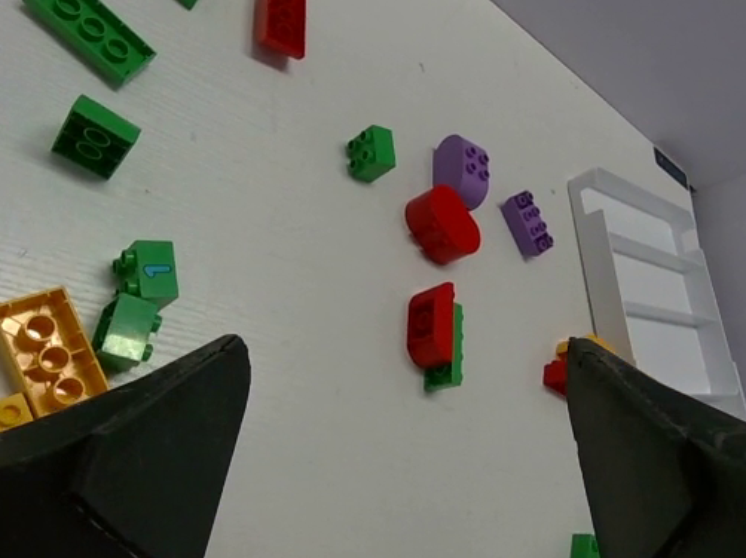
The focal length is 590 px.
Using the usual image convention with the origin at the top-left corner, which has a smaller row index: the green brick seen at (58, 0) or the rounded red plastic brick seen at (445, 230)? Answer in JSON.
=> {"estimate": "the green brick"}
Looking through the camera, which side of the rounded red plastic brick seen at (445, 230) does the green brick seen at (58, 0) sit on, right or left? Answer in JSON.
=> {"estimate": "left"}
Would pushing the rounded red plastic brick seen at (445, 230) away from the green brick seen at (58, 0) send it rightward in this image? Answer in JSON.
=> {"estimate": "yes"}
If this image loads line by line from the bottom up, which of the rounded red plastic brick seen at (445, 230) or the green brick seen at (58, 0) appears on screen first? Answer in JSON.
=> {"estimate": "the rounded red plastic brick"}
